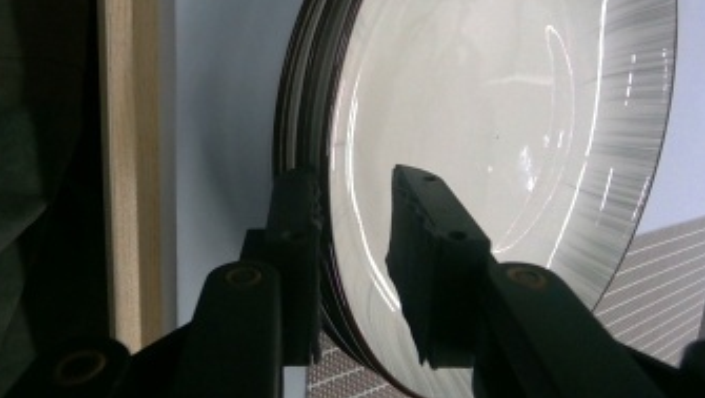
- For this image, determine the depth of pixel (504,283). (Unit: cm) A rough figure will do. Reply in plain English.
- Measured from the camera, pixel (504,283) is 7 cm away.
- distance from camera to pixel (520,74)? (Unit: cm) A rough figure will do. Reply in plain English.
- In this image, the depth of pixel (520,74) is roughly 20 cm.
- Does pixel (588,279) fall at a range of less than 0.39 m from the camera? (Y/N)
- Y.
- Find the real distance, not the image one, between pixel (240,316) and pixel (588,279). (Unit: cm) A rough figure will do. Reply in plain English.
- The segment joining pixel (240,316) and pixel (588,279) has a length of 21 cm.
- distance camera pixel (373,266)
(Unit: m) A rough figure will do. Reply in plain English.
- Pixel (373,266) has a depth from the camera of 0.17 m.
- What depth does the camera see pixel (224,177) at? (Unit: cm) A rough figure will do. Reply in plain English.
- The camera is separated from pixel (224,177) by 14 cm.
